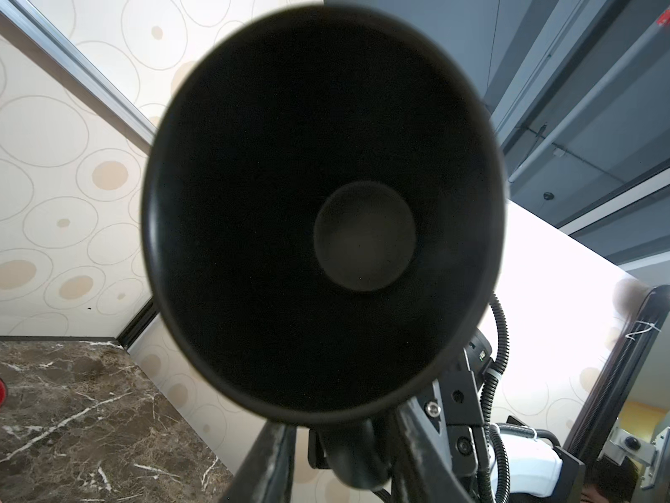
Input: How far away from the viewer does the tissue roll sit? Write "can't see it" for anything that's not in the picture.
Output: can't see it
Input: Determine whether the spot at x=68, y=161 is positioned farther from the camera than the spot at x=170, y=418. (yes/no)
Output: No.
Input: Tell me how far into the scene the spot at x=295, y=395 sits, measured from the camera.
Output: 7.2 cm.
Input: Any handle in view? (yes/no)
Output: Yes.
